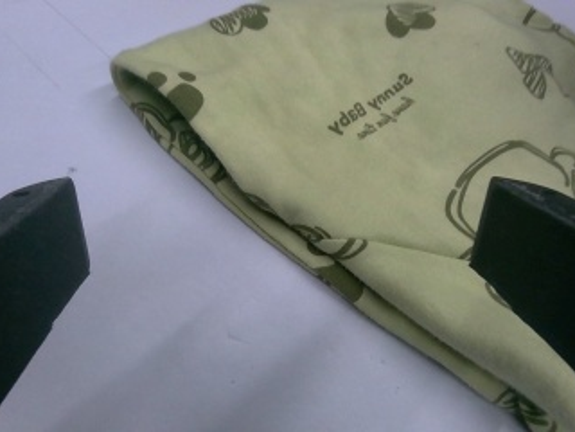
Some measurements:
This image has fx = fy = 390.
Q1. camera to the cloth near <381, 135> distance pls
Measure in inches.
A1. 6.9 inches, roughly.

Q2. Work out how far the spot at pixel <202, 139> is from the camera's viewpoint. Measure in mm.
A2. That's 160 millimeters.

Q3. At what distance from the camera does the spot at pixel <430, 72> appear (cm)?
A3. Maybe 19.4 centimeters.

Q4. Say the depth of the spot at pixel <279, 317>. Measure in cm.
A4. Around 13.7 centimeters.

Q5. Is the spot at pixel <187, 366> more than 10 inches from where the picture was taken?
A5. no

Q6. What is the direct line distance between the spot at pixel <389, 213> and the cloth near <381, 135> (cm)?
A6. Straight line: 4.0 centimeters.

